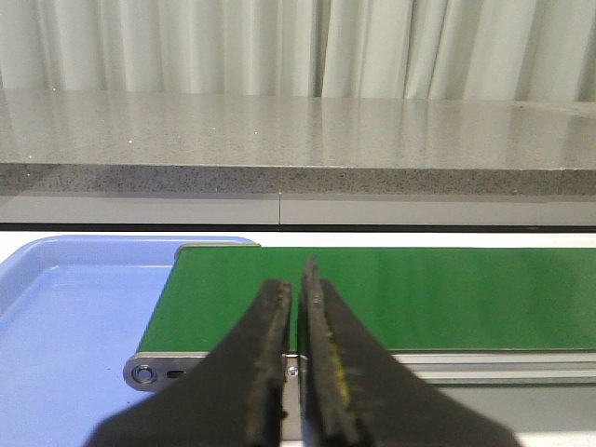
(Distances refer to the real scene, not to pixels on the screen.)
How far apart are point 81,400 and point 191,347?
112mm

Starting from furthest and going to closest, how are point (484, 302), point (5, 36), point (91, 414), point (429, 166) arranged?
1. point (5, 36)
2. point (429, 166)
3. point (484, 302)
4. point (91, 414)

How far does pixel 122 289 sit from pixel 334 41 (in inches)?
34.42

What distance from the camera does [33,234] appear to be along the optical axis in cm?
60.5

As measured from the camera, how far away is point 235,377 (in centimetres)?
7.1

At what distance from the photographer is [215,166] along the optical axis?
58.9cm

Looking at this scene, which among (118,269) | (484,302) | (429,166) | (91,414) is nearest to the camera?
(91,414)

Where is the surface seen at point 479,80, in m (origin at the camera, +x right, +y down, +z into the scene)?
(0.482, -0.327, 1.229)

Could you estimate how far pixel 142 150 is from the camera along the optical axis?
2.119ft

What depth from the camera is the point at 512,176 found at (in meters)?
0.61

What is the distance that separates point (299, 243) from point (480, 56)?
890 millimetres

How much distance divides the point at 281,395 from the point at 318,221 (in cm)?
55.0

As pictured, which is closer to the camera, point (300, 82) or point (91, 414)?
point (91, 414)

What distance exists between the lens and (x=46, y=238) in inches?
20.41

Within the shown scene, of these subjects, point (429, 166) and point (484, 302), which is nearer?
point (484, 302)

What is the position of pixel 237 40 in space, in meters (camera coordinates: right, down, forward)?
(-0.153, -0.407, 1.150)

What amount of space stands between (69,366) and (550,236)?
0.60m

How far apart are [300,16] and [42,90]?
0.67m

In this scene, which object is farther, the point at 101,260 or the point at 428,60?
the point at 428,60

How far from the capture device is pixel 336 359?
0.08 m

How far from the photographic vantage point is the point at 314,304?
0.10 m

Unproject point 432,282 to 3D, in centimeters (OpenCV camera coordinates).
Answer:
(11.2, 6.7, 38.3)

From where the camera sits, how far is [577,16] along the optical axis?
1147 mm
